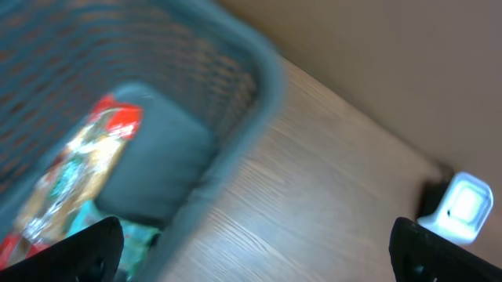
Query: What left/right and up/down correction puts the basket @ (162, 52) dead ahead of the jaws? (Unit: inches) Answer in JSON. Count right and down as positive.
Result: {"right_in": -5.1, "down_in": -1.0}
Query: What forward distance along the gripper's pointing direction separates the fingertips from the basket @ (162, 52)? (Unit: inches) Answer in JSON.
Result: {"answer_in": 12.5}
